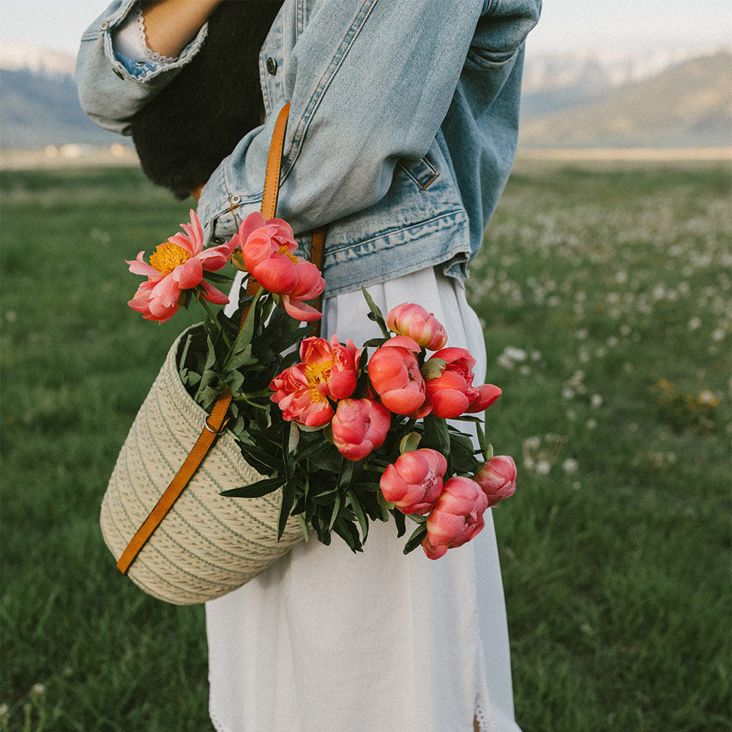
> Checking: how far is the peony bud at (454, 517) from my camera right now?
Approx. 0.957 m
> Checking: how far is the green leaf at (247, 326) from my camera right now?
Approx. 1.031 m
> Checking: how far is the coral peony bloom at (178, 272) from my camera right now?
Approx. 1.001 m
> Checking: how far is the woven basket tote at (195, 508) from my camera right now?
Approx. 1.135 m
